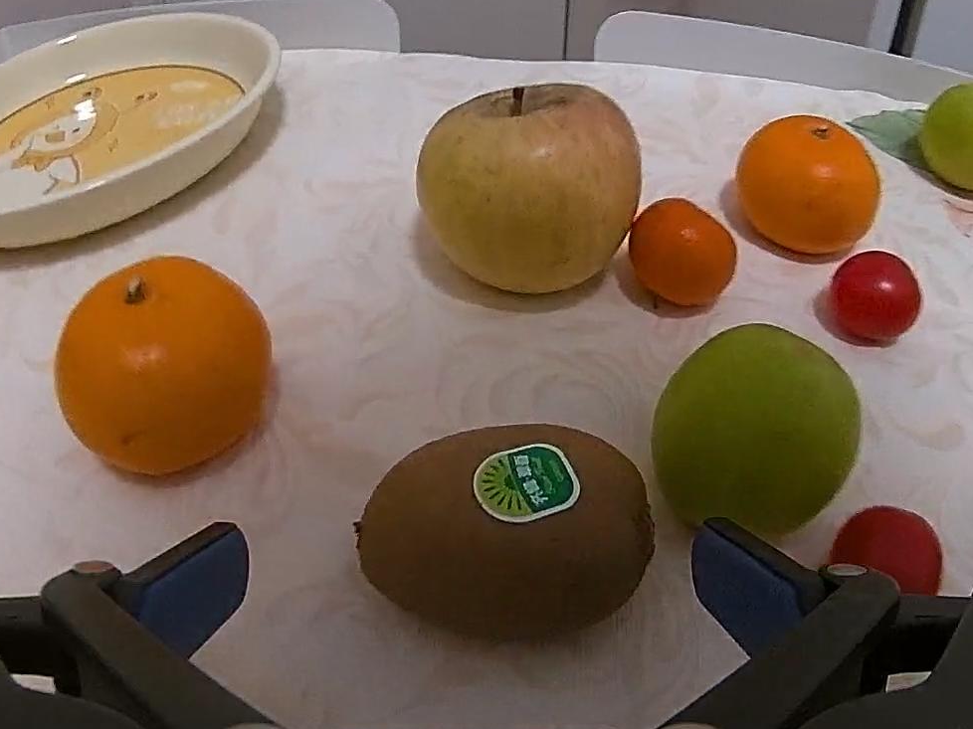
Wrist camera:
1. Starting at the brown kiwi in the picture, which horizontal direction leads away from the orange @ 164,352, left or right?
right
2. Suppose someone rolled the brown kiwi directly at the orange @ 164,352. Would it head toward the left or right of the photo?
left
3. If the camera rolled a full turn around its lens axis, which side of the image would the cream oval dish @ 93,123 be on, left or right?
left
4. If the gripper ignored the item closer to the image's top edge, which of the orange @ 164,352 or the brown kiwi would it pick?
the brown kiwi
